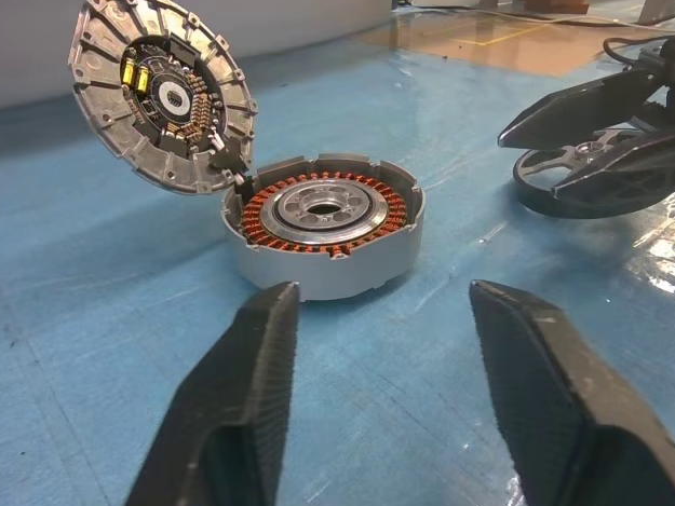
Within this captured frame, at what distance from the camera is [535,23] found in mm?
827

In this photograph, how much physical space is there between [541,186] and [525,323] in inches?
7.86

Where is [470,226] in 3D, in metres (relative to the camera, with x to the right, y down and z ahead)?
(0.074, -0.015, 0.238)

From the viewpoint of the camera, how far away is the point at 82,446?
0.138 m

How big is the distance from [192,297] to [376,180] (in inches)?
4.27

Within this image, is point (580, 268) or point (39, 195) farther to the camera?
point (39, 195)

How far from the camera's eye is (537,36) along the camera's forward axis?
0.716 metres

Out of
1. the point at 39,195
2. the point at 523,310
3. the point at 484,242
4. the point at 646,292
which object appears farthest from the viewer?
the point at 39,195

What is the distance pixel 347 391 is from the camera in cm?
15.0

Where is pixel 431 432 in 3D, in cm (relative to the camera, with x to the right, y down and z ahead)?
(3.0, 5.8, 13.6)

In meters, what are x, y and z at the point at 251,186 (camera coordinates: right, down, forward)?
(-0.044, -0.034, 0.218)

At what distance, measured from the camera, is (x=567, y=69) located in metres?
0.520

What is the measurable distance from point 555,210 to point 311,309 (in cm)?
14.7

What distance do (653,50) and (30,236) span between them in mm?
342

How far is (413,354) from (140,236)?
170 mm

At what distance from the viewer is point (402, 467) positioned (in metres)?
0.127

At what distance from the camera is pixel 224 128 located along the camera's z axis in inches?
8.37

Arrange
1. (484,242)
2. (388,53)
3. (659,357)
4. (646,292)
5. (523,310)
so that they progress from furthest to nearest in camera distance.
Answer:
(388,53) > (484,242) > (646,292) > (659,357) > (523,310)

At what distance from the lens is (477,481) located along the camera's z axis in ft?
0.403

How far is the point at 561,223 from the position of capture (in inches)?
9.27

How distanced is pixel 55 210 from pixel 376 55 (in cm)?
49.7
